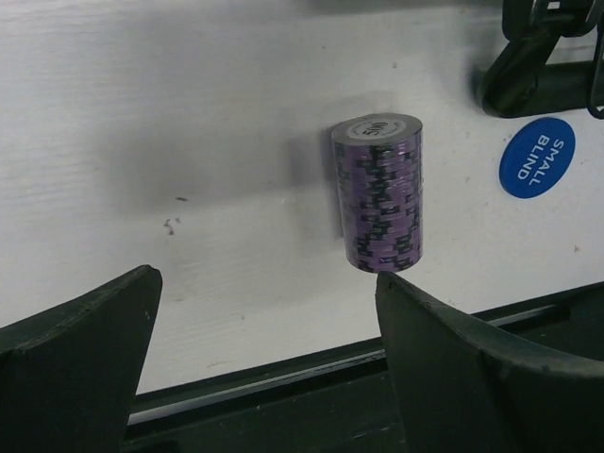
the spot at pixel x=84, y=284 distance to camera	20 cm
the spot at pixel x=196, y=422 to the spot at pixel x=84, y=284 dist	13 cm
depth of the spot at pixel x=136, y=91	17 cm
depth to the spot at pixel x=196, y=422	27 cm
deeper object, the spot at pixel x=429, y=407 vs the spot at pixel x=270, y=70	The spot at pixel x=270, y=70
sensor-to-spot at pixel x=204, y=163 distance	19 cm
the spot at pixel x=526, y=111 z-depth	21 cm
